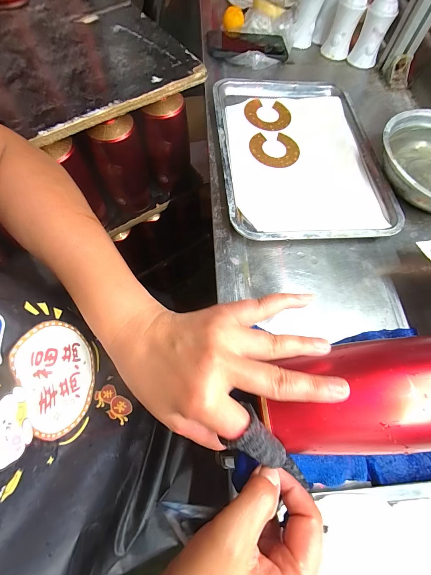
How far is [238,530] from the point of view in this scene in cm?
15.7

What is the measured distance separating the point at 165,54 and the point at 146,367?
0.461m

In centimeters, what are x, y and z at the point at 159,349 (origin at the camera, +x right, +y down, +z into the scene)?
(-3.8, 4.2, 18.1)

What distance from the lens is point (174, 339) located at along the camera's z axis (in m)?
0.183

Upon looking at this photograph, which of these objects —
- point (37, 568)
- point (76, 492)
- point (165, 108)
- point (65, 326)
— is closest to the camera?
point (37, 568)

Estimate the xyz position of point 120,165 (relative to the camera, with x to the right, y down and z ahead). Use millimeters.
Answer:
(-157, -202, 439)

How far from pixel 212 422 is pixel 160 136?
1.482ft

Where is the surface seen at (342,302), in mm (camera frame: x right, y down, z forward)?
(168, 20, 349)

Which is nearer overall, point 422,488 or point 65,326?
point 65,326

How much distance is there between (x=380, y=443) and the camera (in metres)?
0.195

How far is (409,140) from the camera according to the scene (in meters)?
0.447

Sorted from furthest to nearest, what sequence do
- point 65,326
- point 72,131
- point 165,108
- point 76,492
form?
point 165,108, point 72,131, point 65,326, point 76,492

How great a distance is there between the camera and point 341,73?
593mm

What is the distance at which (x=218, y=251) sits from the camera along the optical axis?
35.4 centimetres

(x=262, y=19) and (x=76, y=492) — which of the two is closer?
(x=76, y=492)

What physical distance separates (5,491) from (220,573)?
0.133 metres

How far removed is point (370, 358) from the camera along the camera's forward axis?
213 mm

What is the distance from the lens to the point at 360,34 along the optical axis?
21.32 inches

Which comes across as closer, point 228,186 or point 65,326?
point 65,326

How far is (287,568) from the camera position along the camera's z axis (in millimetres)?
158

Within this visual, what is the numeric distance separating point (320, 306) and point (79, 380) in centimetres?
28.2

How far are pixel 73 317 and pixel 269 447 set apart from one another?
0.193 meters

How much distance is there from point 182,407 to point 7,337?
0.126m
